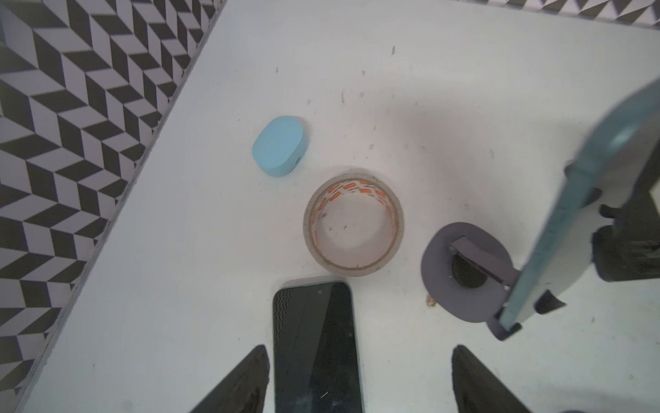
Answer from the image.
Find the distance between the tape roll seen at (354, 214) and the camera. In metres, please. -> 0.235 metres.
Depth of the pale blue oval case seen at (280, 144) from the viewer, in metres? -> 0.233 metres.
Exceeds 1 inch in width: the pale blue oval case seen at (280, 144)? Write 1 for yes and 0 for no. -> 1
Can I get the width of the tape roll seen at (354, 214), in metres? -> 0.090 metres.
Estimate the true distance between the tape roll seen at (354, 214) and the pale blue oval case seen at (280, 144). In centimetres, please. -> 10.0 centimetres.
